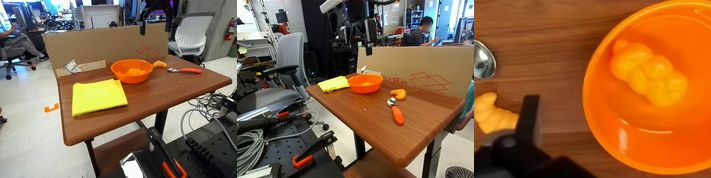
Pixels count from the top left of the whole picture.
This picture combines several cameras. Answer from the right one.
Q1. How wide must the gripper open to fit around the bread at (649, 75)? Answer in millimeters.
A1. 41 mm

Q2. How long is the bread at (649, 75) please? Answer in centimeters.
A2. 8.0 cm

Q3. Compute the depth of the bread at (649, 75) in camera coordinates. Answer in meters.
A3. 0.313 m

